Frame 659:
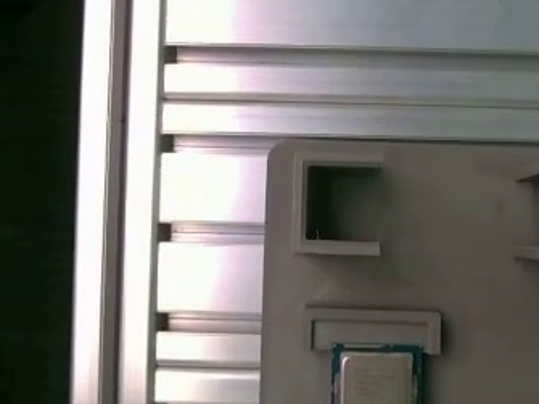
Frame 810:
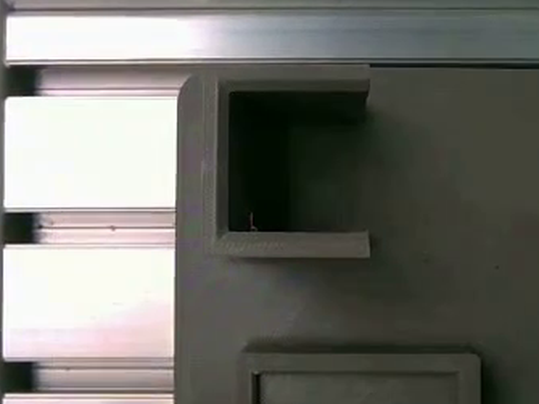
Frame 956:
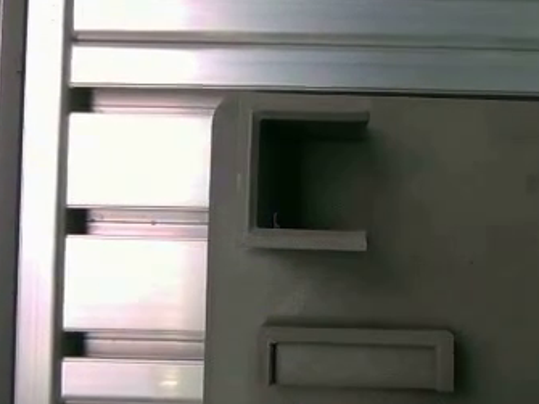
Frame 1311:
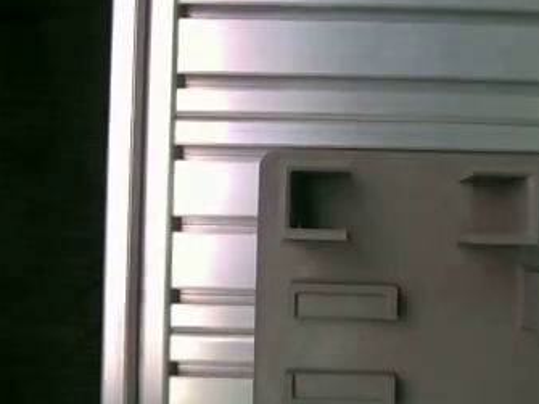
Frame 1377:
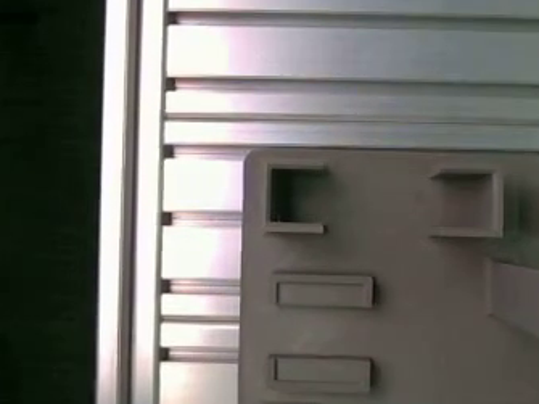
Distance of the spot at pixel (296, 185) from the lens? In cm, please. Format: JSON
{"result_cm": 37.0}
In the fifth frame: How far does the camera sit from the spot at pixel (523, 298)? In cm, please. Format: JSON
{"result_cm": 28.9}
